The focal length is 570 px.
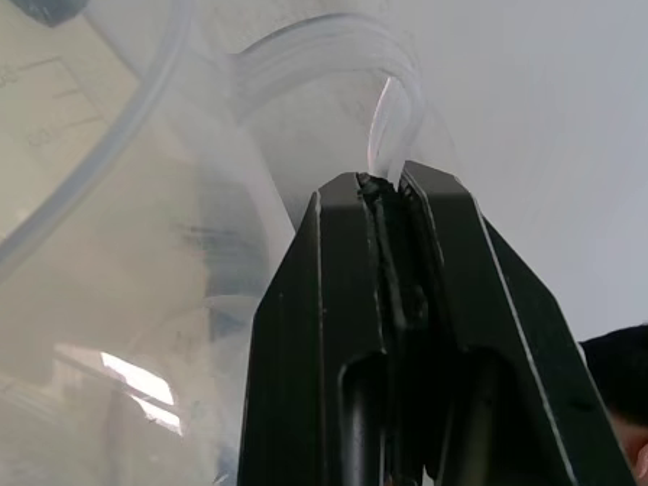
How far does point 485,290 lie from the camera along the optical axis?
0.06 metres

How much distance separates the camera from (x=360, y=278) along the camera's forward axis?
64mm

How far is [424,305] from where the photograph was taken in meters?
0.06

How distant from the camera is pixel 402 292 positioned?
0.07 metres

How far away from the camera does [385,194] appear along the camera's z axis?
8.1 centimetres

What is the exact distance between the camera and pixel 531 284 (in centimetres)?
6.5

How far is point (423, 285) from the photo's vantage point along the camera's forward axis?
0.07 m

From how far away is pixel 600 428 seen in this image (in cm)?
6.4

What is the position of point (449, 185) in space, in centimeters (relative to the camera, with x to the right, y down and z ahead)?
(1.7, -0.8, 7.7)

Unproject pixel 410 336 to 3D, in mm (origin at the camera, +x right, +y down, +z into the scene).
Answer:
(9, 10, 62)

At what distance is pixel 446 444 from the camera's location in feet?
0.21

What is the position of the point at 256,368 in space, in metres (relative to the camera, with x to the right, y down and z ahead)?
(-0.007, 0.013, 0.061)
